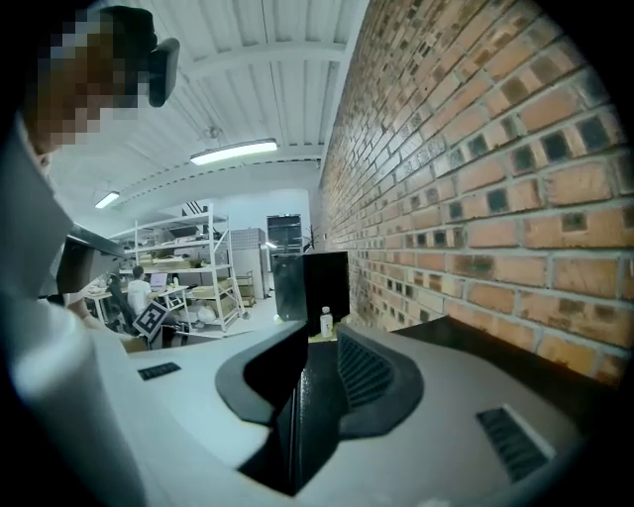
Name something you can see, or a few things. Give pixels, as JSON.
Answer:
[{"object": "brick wall", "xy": [475, 168]}]

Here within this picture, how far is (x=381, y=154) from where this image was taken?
56.3 cm

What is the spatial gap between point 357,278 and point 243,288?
308.1cm

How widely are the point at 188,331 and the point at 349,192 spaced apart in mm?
3057

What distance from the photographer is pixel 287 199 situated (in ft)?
12.225

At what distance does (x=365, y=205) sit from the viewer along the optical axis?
0.818 m

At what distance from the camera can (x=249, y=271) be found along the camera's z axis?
3.331 meters

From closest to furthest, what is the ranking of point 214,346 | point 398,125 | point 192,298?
point 214,346, point 398,125, point 192,298

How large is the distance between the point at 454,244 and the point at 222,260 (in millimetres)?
3198

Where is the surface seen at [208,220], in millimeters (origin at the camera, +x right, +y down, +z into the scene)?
(-1697, -456, 1985)

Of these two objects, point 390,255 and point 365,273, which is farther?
point 365,273

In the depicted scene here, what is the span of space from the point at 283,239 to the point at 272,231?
350 mm

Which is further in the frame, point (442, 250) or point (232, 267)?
point (232, 267)

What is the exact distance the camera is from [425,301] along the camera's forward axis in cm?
39.4

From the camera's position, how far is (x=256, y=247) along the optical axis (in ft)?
11.498

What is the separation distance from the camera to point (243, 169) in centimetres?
252.6

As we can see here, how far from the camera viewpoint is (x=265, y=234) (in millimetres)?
3745

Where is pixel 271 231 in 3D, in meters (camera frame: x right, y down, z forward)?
(-1.196, -0.480, 3.743)
